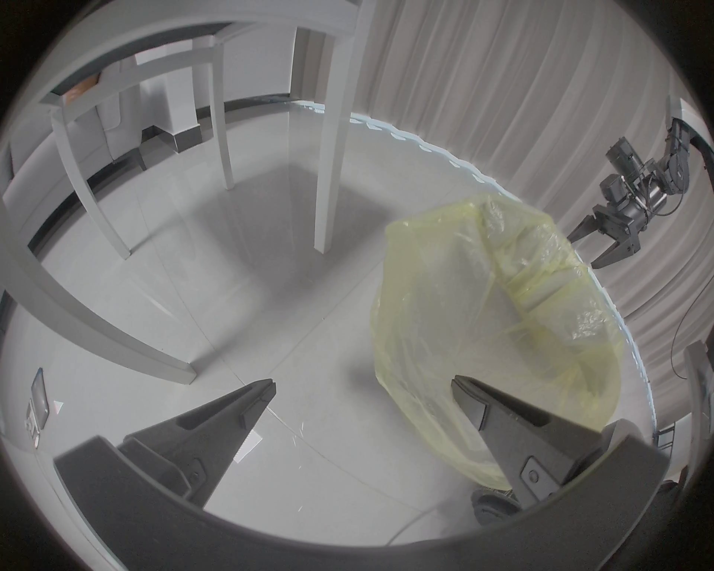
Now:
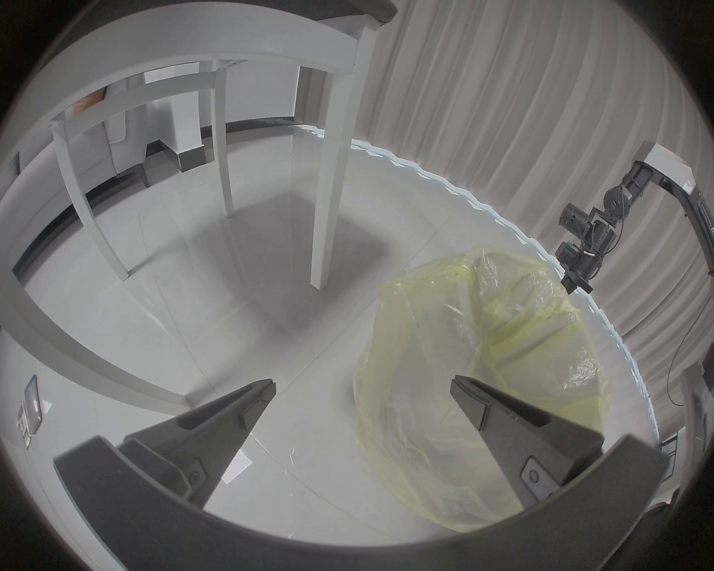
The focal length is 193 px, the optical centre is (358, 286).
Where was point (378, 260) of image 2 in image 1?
[382, 226]
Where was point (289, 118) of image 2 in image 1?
[285, 95]
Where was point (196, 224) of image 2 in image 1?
[196, 200]
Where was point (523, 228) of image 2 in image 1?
[527, 201]
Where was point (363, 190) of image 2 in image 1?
[364, 161]
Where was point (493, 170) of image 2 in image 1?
[496, 143]
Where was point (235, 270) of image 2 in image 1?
[238, 238]
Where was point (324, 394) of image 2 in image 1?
[330, 355]
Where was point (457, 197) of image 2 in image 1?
[460, 169]
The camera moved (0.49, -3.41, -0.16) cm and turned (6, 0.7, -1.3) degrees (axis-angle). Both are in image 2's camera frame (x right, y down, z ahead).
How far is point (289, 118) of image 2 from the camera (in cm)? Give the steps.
Same point in image 1: (285, 95)
Lens distortion: too large to triangulate
Depth by eye ≈ 143.7 cm
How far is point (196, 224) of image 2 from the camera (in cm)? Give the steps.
Same point in image 1: (196, 200)
Lens distortion: too large to triangulate
Depth by eye ≈ 43.5 cm
